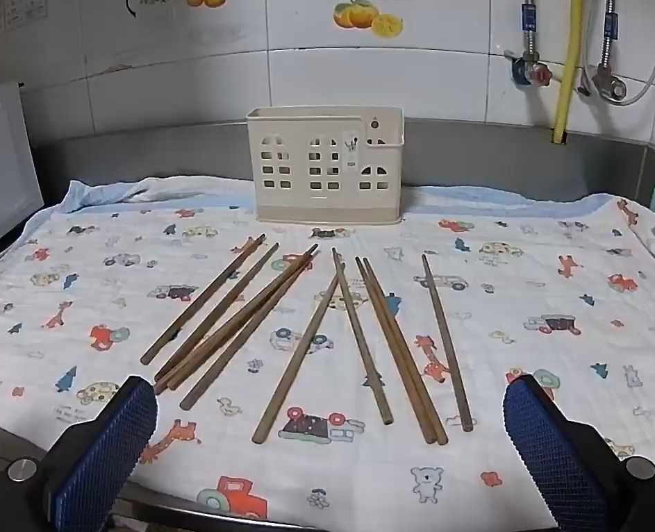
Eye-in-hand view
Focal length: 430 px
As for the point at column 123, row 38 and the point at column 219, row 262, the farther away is the point at column 123, row 38.
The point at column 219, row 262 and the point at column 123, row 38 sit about 43.5 cm from each other.
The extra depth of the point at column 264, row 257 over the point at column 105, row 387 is 17.1 cm.
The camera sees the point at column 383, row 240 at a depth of 51.3 cm.
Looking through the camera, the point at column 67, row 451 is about 7.0 cm away.
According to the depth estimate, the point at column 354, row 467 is 25.3 cm from the camera.
